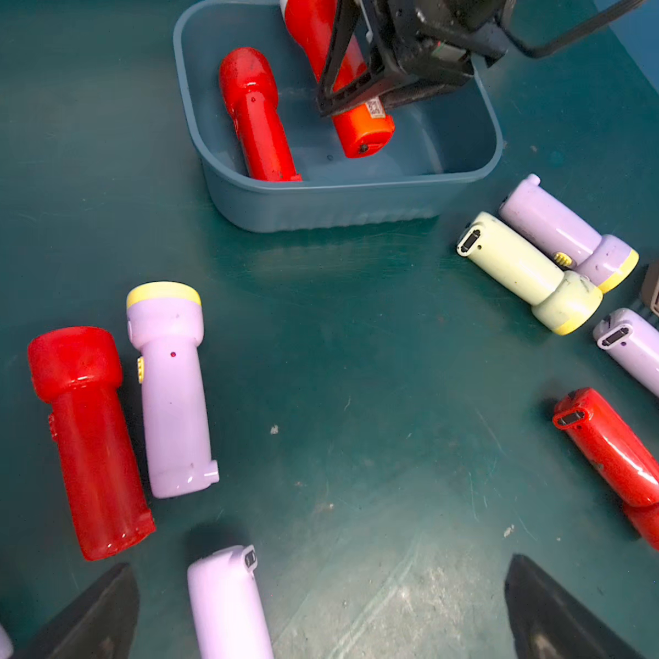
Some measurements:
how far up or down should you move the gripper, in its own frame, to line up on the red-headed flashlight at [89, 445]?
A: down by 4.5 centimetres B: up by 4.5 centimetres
A
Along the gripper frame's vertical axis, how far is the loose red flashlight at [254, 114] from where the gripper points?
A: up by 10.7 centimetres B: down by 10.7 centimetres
A
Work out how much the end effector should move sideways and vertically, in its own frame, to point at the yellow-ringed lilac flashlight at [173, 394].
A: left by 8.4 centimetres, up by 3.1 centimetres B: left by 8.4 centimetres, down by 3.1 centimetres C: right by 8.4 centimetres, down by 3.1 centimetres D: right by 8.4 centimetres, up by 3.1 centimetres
B
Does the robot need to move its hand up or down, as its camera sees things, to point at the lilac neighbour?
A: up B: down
A
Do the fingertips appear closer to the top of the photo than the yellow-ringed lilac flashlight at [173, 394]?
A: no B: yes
A
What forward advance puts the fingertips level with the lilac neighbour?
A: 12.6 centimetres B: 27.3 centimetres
B
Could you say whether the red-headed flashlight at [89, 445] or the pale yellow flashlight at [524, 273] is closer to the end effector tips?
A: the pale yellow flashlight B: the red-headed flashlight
B
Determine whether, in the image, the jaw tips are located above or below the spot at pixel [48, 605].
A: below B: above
B
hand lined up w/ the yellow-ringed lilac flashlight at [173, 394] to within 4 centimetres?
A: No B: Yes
A
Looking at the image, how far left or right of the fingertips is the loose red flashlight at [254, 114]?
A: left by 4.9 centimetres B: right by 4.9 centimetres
A
